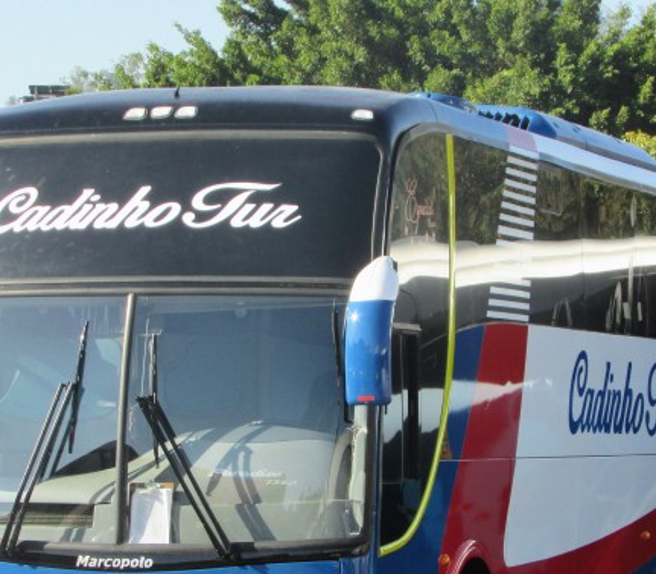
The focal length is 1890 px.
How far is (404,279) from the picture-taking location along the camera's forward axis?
9.48 m

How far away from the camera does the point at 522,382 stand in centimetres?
1128

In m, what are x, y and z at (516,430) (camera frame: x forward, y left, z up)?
(11.19, -1.12, -0.85)

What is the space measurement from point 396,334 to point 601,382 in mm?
3737

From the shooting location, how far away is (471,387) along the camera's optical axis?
1042cm

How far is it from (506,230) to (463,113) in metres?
0.81

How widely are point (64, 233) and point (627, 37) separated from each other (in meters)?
34.4

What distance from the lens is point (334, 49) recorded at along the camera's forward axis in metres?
42.2

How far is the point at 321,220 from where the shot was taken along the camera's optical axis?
9.32 m

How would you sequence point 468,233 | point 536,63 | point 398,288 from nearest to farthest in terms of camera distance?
1. point 398,288
2. point 468,233
3. point 536,63

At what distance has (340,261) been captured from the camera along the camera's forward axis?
9.18 m

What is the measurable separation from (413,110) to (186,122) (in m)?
1.19

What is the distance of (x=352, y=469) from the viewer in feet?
29.4

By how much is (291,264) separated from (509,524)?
105 inches

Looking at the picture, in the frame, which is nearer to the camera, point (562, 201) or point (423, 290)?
point (423, 290)

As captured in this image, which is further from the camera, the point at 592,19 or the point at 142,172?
the point at 592,19

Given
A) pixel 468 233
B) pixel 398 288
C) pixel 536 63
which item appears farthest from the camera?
pixel 536 63

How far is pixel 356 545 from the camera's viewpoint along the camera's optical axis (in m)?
8.90

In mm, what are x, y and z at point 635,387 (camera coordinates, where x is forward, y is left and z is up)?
(13407, -2186, -714)

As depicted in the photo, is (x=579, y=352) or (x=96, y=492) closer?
(x=96, y=492)

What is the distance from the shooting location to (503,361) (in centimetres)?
1096

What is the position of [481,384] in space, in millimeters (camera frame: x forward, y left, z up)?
(10603, -865, -548)

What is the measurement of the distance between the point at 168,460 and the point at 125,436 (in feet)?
0.80
